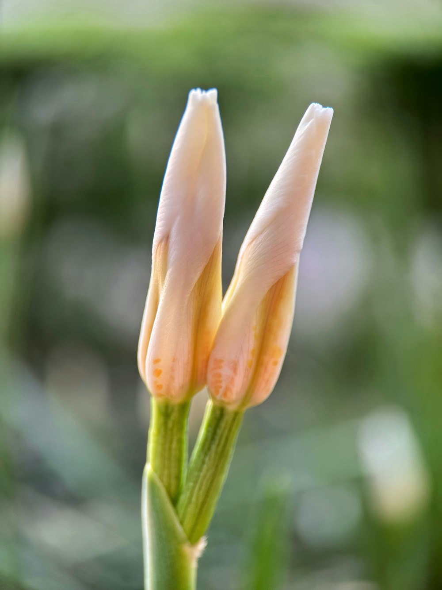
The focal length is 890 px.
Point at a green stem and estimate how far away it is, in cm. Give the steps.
Location: (208, 469)
Edge pixels: (188, 538), (224, 407)
Size in pixels = √((224 - 188)² + (538 - 407)²) = 136 px
Real size ≈ 1.3 cm
Distance = focal length × real size / size in pixels = 890 × 1.3 / 136 = 8.5 cm
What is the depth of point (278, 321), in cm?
8.4
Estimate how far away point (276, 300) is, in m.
0.084
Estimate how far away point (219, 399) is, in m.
0.084
